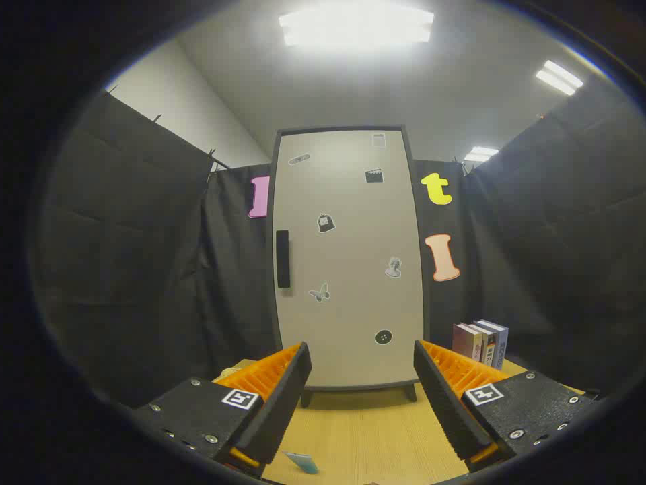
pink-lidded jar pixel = No pink-lidded jar in this image.
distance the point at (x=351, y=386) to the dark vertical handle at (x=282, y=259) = 432 mm.
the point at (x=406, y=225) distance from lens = 507 mm.
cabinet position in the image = (x=346, y=256)
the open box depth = Can't see any open box.
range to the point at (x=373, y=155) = 541 mm.
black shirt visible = No.
